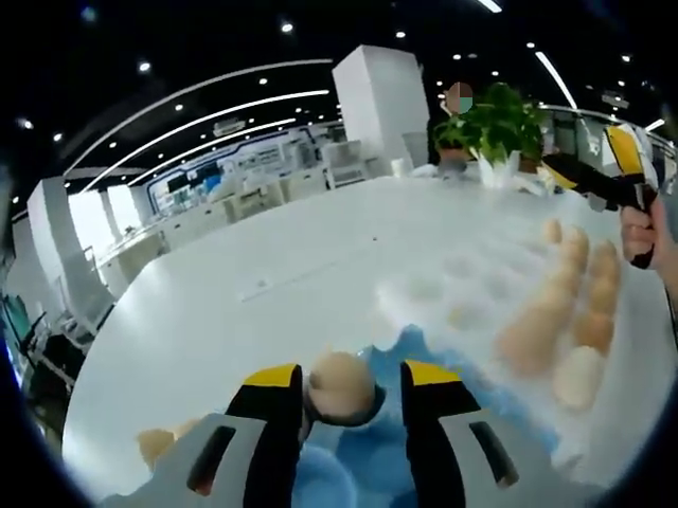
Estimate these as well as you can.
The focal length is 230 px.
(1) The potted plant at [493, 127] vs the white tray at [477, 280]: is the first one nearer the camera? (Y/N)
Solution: N
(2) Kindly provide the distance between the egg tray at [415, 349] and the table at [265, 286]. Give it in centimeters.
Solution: about 24.6 centimeters
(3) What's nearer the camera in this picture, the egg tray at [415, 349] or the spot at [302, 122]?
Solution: the egg tray at [415, 349]
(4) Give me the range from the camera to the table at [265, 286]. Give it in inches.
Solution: about 12.7 inches
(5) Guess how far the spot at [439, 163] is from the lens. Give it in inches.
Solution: about 30.8 inches
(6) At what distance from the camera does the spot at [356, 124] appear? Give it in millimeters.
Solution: about 3142 millimeters
